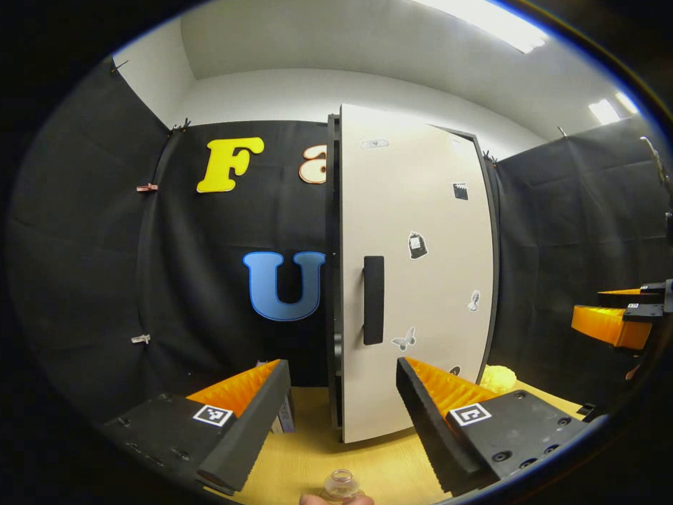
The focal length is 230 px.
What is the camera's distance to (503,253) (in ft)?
3.681

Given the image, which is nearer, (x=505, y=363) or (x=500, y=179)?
(x=505, y=363)

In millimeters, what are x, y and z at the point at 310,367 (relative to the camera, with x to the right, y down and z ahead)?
(-113, 545, 842)

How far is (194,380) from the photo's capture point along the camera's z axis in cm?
75.3

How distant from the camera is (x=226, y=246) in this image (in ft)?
2.739

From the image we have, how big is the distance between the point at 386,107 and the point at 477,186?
0.955 metres

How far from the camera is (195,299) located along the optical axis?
0.791 metres

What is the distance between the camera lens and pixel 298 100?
0.953 metres

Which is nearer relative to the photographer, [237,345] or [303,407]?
[303,407]

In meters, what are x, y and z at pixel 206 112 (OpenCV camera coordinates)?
(-0.700, -0.846, 0.848)

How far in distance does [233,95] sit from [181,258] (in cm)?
103.7

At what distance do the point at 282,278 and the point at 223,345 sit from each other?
1.392 ft

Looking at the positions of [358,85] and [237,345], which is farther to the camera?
[358,85]

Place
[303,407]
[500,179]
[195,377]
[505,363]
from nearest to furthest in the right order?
[303,407], [195,377], [505,363], [500,179]

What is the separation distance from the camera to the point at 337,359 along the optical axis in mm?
415

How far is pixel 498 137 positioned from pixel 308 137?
1363 mm

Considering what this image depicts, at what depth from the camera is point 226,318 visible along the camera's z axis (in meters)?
0.810

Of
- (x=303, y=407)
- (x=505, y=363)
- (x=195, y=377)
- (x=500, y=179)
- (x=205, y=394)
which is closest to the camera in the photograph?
(x=205, y=394)

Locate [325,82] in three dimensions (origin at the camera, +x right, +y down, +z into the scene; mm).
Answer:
(-73, -1129, 984)

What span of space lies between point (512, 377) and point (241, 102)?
1957 mm

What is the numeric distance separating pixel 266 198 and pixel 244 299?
0.470 meters

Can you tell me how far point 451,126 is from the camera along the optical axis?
106.3cm

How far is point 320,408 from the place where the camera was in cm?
64.6
